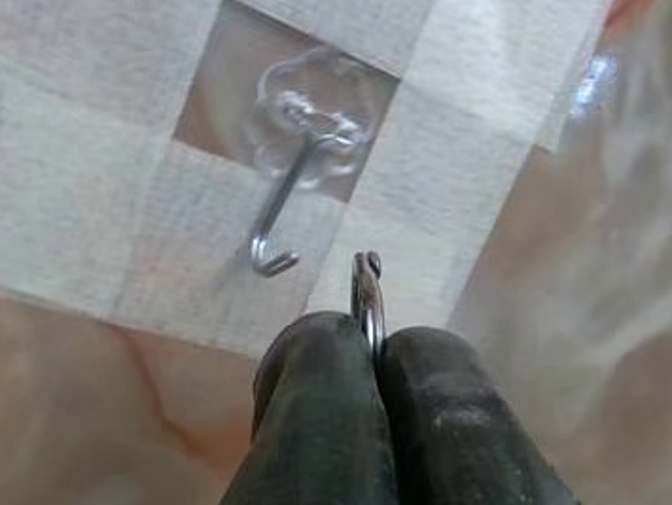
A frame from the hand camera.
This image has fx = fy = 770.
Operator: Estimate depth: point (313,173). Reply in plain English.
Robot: It's about 0.13 meters away.
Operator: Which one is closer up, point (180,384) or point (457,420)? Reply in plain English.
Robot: Point (457,420) is nearer the lens.
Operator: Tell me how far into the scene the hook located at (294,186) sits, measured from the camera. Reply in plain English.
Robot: Looks like 0.13 meters.
